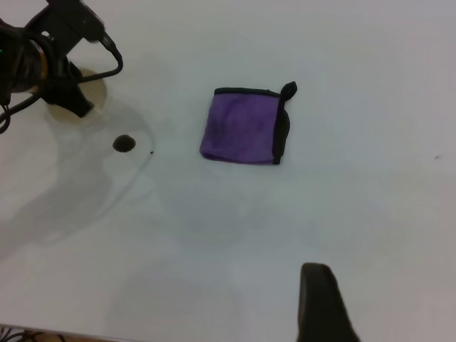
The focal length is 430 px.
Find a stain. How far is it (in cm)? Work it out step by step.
Position in the image: (124, 142)
Edges: (117, 150), (130, 137)
Span in the image = √((130 - 117)² + (150 - 137)²) = 18 px
Actual span ≈ 2.6 cm
Depth = focal length · actual span / span in the image = 430 · 2.6 / 18 = 62.1 cm
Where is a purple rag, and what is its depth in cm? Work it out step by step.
Position in the image: (247, 126)
Edges: (209, 112), (289, 127)
Span in the image = √((289 - 209)² + (127 - 112)²) = 81 px
Actual span ≈ 11.3 cm
Depth = focal length · actual span / span in the image = 430 · 11.3 / 81 = 60.0 cm
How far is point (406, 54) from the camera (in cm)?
65.1
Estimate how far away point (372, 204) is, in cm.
52.5
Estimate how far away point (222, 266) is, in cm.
49.8
